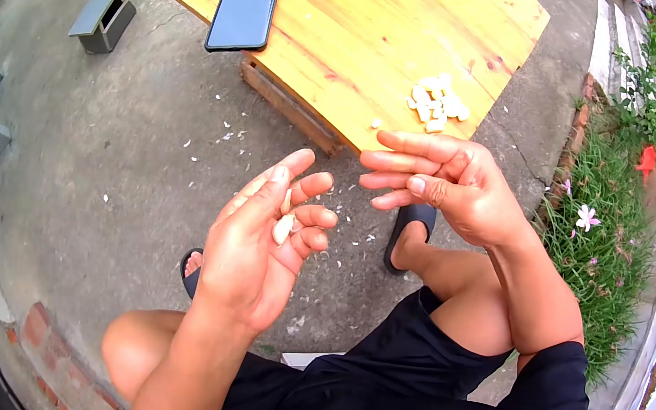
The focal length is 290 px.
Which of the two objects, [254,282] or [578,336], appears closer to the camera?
[254,282]

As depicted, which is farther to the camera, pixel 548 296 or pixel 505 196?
pixel 548 296

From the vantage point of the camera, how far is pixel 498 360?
33.6 cm

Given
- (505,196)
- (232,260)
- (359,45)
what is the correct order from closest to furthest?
(232,260)
(505,196)
(359,45)

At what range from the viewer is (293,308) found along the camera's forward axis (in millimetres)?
769

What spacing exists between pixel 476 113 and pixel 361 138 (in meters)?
0.169

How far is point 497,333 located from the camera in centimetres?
31.3

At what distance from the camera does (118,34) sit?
69.7 cm

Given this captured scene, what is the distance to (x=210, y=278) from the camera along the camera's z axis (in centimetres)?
18.2

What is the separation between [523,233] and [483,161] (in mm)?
80

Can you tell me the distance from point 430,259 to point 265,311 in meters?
0.455

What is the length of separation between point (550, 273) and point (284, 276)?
0.901 feet

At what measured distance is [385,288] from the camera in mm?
821

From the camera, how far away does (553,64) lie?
1.096m

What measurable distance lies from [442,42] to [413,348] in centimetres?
47.7

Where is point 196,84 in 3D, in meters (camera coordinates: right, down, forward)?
(-0.426, -0.383, 0.782)

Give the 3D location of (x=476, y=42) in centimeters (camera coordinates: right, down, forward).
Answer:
(22.4, -25.4, 34.5)

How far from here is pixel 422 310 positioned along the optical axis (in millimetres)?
438

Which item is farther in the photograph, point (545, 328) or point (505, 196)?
point (545, 328)

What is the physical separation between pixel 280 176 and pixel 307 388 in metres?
0.374

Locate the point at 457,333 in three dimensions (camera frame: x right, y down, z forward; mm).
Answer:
(183, 186, 349)

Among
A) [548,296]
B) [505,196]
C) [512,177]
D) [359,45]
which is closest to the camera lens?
[505,196]

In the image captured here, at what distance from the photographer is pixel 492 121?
0.923m
